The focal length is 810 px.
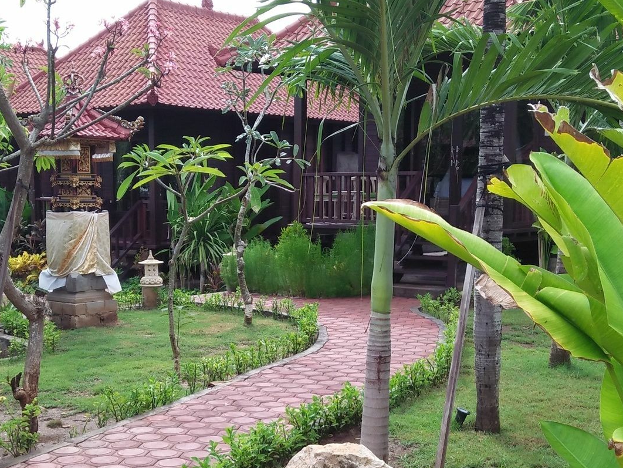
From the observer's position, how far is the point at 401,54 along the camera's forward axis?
4.48 metres

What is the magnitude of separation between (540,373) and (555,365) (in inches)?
14.2

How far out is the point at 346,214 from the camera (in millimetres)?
14026

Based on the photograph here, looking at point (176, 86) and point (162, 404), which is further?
point (176, 86)

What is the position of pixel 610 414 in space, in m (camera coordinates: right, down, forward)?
(0.85, 0.52, 2.34)

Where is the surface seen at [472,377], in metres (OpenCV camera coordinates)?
(1.52, 1.37, 7.65)

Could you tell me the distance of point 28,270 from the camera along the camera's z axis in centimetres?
1364

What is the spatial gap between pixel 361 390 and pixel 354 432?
900mm

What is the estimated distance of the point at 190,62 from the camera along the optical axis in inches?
667

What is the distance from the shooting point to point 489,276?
1.99 m

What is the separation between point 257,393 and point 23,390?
2148 millimetres

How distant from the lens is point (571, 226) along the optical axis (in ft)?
6.16

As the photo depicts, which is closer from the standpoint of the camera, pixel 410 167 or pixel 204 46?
pixel 410 167

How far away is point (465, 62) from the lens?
11.0 meters

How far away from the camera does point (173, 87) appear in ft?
51.1

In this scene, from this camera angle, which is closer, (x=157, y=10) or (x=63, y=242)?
(x=63, y=242)

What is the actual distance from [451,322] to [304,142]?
5413mm

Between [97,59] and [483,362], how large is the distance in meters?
13.4

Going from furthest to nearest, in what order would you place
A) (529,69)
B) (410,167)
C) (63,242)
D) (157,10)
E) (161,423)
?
(157,10), (410,167), (63,242), (161,423), (529,69)

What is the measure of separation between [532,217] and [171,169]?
6602 mm

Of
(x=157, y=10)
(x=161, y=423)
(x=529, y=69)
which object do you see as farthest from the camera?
(x=157, y=10)

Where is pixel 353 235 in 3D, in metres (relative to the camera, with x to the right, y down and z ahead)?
(0.68, 0.03, 13.50)

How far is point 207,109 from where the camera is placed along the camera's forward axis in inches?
623
